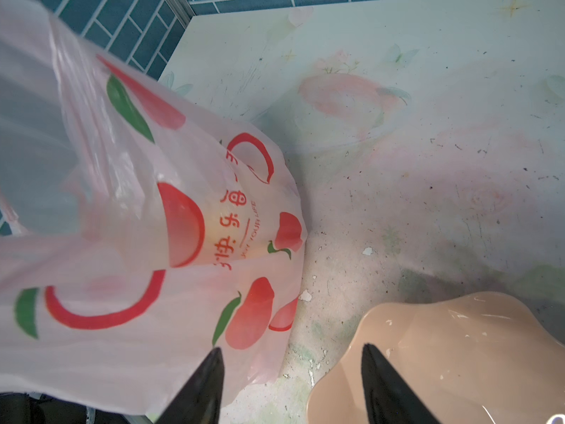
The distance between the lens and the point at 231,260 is 19 cm.
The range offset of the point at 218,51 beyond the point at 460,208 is 27 cm.
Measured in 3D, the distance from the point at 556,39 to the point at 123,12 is 77 cm.
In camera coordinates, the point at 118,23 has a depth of 55 cm.
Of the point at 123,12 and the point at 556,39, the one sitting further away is the point at 123,12.
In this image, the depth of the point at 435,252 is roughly 27 cm.
